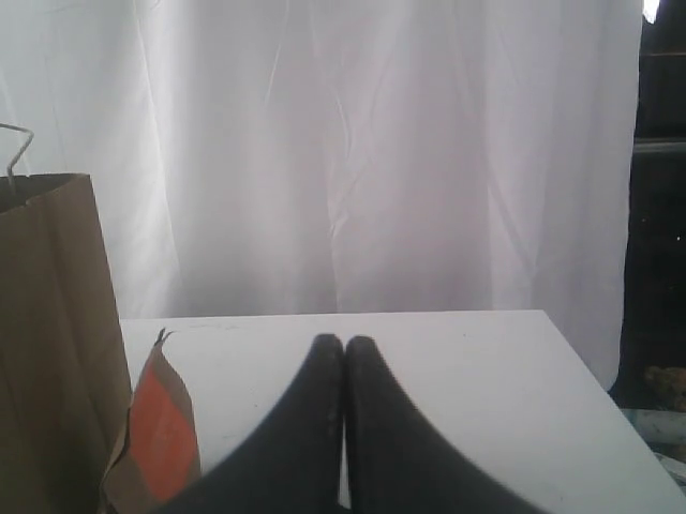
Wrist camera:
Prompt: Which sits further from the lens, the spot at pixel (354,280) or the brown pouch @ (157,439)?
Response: spot at pixel (354,280)

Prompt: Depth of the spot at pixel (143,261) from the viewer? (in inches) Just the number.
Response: 32.8

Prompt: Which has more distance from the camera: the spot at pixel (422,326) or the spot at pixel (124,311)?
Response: spot at pixel (124,311)

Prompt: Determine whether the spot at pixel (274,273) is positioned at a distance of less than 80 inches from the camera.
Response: yes

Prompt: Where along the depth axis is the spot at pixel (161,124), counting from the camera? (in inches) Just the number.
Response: 30.0

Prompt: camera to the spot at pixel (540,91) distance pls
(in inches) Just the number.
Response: 28.5

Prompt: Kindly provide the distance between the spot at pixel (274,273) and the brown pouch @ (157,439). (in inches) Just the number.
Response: 20.3

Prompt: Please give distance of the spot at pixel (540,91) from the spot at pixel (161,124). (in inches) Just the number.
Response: 20.9

